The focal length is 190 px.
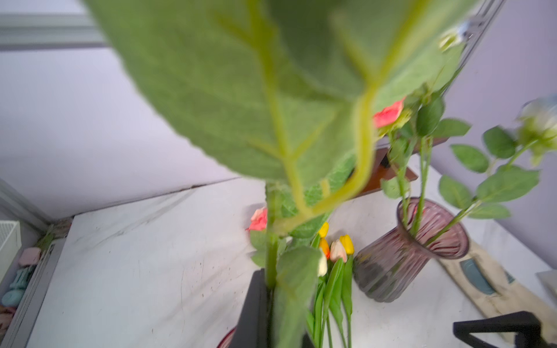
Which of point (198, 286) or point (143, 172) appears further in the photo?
point (143, 172)

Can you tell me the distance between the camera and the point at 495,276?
0.44 m

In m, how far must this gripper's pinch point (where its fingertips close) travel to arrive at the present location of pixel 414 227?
0.34

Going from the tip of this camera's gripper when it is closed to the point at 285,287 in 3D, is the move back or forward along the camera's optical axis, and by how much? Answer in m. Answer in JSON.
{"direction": "back", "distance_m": 0.017}

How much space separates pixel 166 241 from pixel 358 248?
473mm

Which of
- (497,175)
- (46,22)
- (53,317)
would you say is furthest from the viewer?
(53,317)

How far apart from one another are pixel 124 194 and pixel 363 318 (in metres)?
0.64

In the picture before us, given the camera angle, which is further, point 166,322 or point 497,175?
point 166,322

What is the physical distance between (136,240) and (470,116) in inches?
38.98

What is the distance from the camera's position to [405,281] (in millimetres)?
347

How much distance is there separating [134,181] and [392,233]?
0.61m

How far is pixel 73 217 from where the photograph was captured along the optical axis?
52.9 centimetres

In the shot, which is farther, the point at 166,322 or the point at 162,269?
the point at 162,269

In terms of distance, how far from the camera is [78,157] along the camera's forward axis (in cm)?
43.6

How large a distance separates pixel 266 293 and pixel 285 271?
11mm

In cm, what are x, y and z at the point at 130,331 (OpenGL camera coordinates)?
(-26.6, -27.8, -36.1)

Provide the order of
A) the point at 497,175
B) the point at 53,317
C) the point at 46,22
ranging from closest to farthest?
1. the point at 497,175
2. the point at 46,22
3. the point at 53,317

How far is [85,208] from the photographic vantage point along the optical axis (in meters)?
0.53

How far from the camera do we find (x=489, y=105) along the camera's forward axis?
547 mm

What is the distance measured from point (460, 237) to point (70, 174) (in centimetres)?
77.2

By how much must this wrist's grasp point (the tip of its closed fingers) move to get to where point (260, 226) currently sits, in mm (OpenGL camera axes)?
(-33, -75, -377)

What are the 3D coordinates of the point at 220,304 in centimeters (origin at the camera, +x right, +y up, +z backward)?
(-10.8, -25.3, -39.6)

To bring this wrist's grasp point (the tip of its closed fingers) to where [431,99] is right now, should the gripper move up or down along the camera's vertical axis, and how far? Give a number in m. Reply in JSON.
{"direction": "up", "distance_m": 0.139}

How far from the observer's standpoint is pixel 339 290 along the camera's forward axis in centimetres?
40.6

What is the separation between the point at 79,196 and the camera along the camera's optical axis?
19.62 inches

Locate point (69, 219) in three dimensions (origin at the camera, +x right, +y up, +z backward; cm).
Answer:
(-54.8, -12.0, -52.2)

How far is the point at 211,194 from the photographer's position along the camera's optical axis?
0.58m
